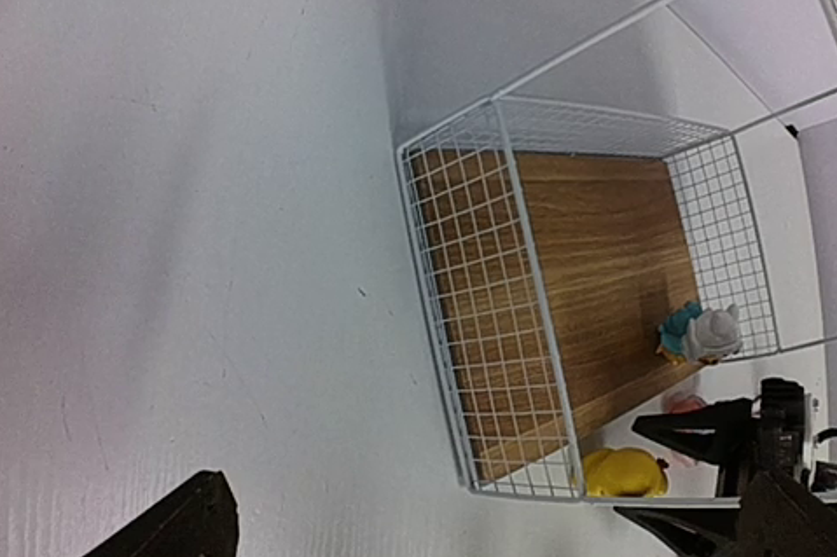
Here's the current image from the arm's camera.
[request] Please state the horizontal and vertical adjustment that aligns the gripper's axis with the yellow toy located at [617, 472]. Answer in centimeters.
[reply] 8 cm right, 21 cm down.
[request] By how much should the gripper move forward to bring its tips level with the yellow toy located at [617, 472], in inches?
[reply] About 7 in.
